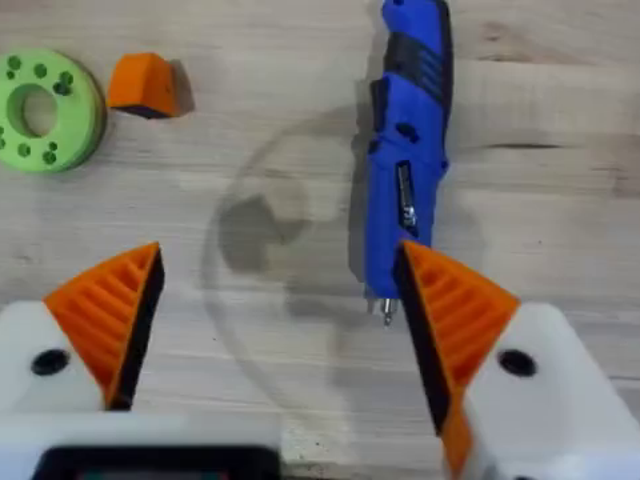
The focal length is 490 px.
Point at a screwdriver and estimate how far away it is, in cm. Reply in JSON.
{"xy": [406, 148], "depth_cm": 32.0}
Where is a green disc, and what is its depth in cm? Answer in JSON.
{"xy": [36, 110], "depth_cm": 36.6}
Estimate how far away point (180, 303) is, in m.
0.385
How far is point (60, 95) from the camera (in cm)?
34.4
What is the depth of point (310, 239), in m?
0.372
